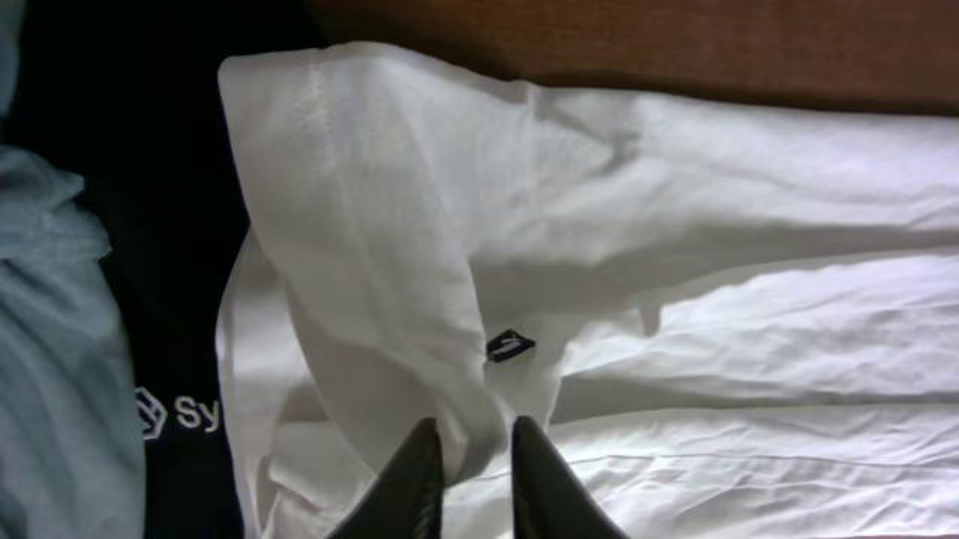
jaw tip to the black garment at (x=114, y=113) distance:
0.136 meters.
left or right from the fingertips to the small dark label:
Right.
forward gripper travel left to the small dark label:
0.089 meters.
